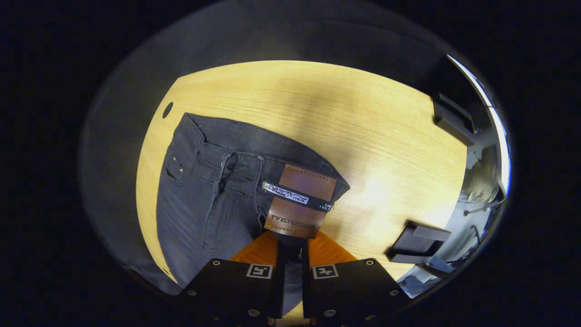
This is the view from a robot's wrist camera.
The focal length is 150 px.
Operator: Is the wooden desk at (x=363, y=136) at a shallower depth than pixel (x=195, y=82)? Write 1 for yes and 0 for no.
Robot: 1
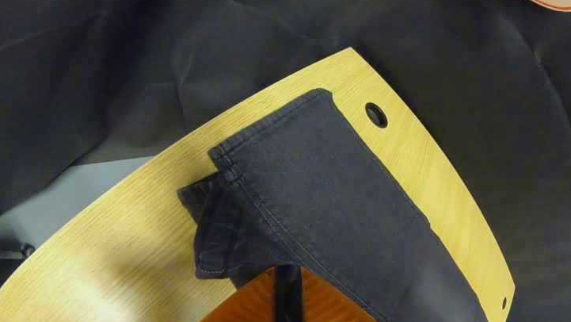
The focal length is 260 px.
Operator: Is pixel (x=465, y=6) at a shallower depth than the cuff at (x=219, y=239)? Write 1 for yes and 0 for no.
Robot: 0
